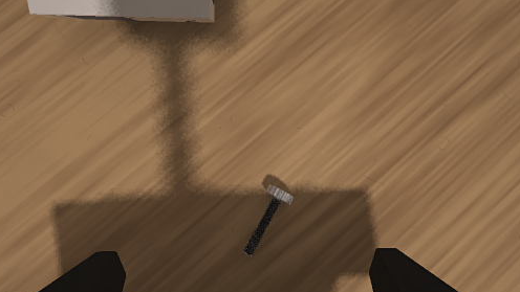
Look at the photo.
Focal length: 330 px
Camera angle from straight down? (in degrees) about 10 degrees
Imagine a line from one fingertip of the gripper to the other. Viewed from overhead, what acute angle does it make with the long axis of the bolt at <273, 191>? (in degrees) about 60 degrees
